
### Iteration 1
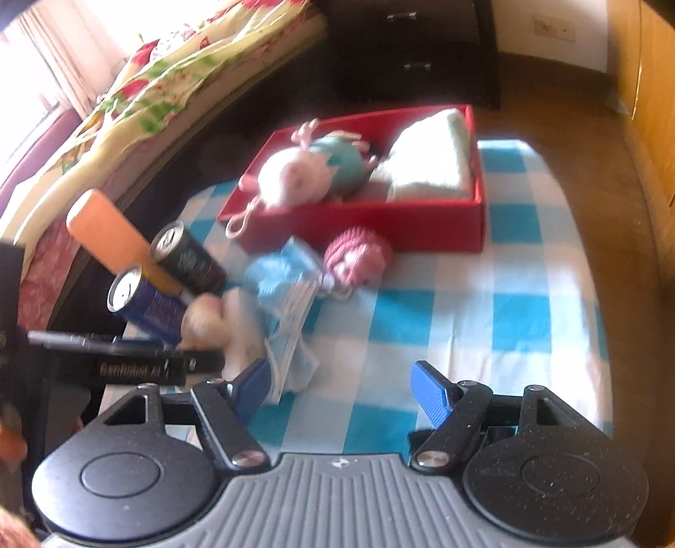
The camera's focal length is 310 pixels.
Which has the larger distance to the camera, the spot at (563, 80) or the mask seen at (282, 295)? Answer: spot at (563, 80)

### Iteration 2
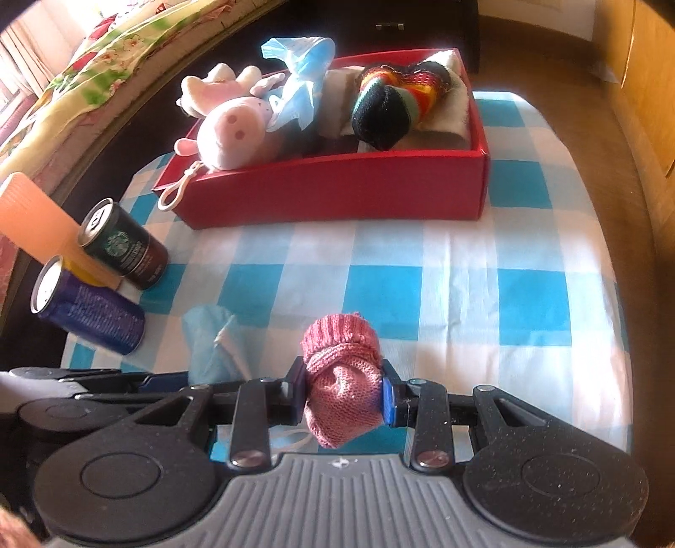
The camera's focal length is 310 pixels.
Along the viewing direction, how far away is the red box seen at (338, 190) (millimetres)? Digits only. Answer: 219
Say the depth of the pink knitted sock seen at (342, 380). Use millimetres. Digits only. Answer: 113
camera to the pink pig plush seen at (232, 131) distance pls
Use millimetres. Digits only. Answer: 177
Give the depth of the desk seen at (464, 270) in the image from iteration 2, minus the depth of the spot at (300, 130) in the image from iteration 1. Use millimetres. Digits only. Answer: -108

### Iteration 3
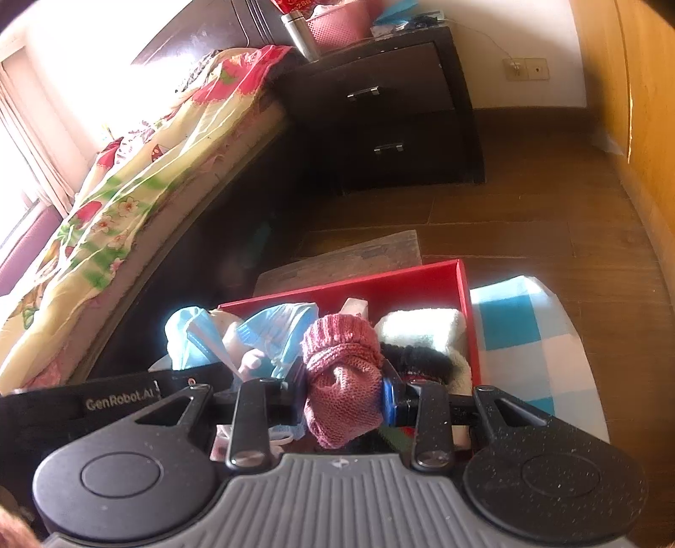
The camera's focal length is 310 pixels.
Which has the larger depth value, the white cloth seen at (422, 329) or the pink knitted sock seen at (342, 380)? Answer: white cloth
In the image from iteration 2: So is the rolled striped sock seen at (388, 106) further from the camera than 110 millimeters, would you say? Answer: yes
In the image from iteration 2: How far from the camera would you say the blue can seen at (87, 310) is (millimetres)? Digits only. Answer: 193
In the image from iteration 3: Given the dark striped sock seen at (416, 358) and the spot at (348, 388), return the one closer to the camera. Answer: spot at (348, 388)
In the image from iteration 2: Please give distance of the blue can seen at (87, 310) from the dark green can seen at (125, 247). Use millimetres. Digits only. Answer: 69
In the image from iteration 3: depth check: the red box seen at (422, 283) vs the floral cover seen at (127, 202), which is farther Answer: floral cover
